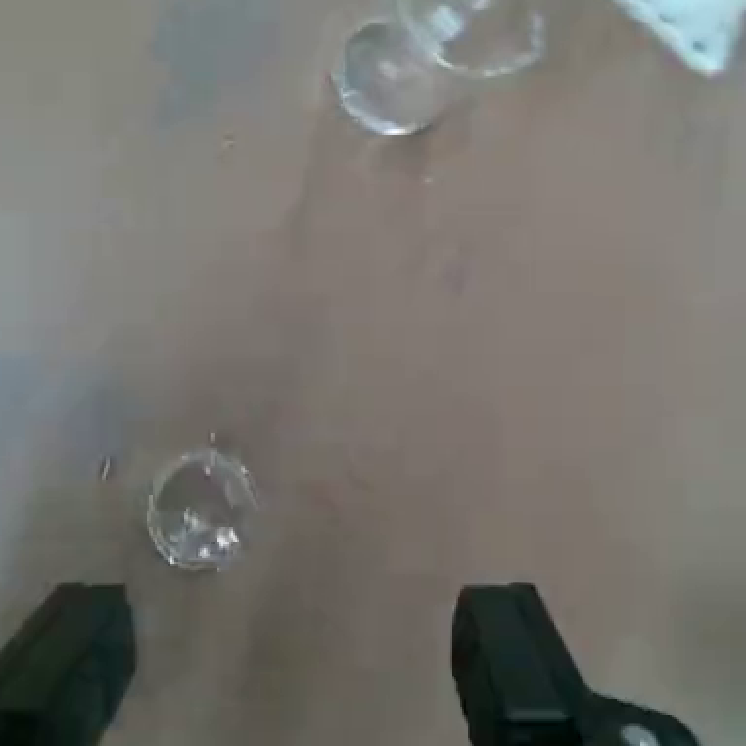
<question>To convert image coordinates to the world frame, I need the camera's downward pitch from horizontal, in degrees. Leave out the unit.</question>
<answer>66</answer>
